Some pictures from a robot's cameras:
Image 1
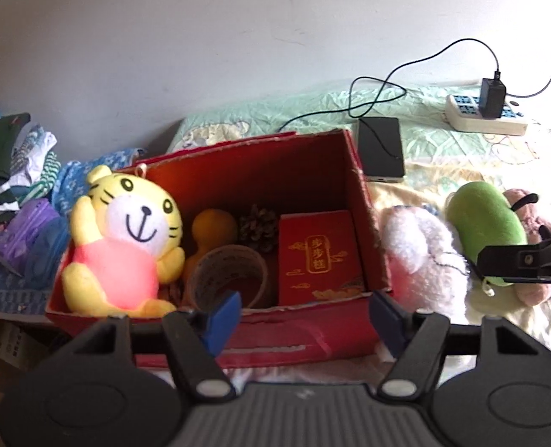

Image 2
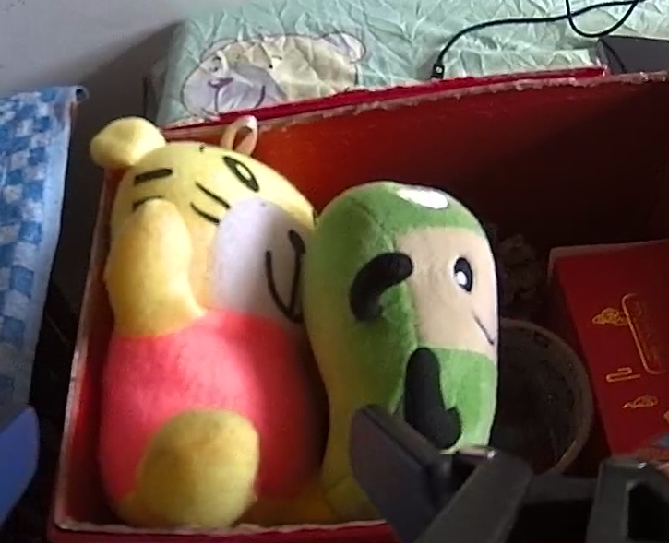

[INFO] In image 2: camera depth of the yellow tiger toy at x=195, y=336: 23.1 centimeters
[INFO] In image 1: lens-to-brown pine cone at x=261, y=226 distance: 36.8 centimeters
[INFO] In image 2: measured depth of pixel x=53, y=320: 46.6 centimeters
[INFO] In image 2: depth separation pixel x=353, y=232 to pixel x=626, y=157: 9.5 centimeters
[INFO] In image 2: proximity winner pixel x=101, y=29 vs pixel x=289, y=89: pixel x=289, y=89
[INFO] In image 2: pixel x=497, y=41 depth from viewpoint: 55.9 centimeters
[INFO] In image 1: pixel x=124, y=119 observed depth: 69.0 centimeters
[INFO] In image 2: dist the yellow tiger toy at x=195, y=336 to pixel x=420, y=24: 44.6 centimeters
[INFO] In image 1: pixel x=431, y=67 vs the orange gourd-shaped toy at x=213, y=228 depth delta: 21.0 centimeters
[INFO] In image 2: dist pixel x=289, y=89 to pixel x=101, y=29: 25.1 centimeters
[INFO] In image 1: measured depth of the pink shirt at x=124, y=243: 28.6 centimeters
